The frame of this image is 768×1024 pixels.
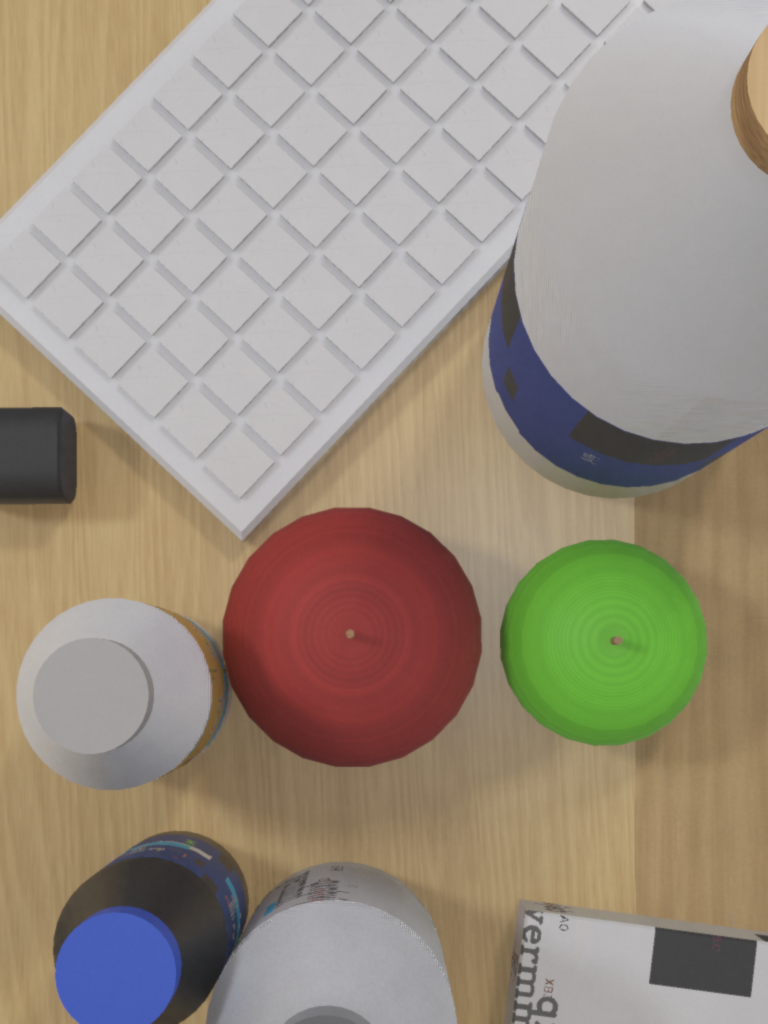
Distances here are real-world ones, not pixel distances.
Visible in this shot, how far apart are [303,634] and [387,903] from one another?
0.080 metres

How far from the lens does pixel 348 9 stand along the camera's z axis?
0.632 m

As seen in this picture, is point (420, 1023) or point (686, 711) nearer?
point (420, 1023)

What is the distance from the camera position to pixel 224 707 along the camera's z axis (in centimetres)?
60.6

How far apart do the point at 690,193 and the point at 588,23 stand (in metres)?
0.285

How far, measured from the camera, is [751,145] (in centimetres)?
34.0

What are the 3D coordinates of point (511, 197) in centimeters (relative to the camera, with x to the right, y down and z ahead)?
(4.2, -10.2, 63.0)

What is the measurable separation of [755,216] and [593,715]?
0.249 m

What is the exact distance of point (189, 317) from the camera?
0.624 meters

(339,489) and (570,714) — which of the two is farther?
(339,489)

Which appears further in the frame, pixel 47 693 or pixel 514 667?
pixel 514 667

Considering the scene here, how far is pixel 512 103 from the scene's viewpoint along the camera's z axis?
2.066 ft

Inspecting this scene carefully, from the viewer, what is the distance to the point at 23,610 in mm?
634

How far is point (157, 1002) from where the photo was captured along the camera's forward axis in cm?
47.9

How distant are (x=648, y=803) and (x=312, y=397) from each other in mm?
171

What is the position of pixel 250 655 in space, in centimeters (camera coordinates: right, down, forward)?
(-3.9, 4.2, 57.1)

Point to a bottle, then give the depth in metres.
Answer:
[121, 693], 0.502 metres

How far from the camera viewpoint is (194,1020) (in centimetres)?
62.3
